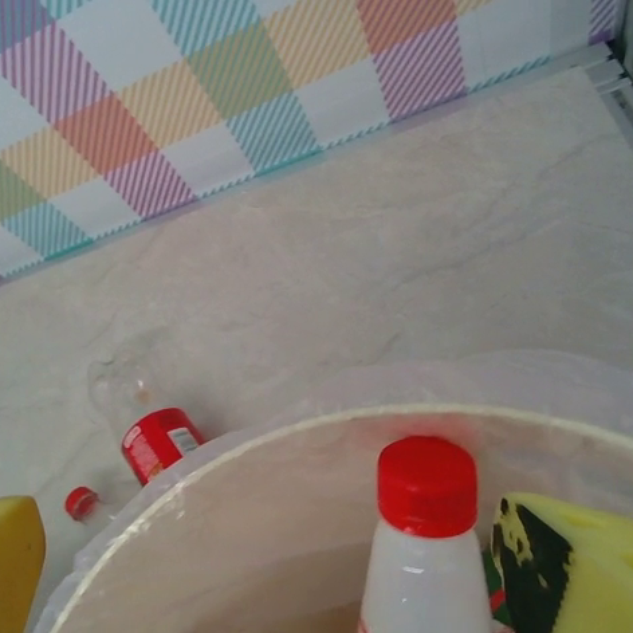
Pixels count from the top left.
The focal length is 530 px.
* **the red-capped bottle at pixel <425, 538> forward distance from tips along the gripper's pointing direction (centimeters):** 4.3
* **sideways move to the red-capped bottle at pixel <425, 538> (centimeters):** 4.8 to the right
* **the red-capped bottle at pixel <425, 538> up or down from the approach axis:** down
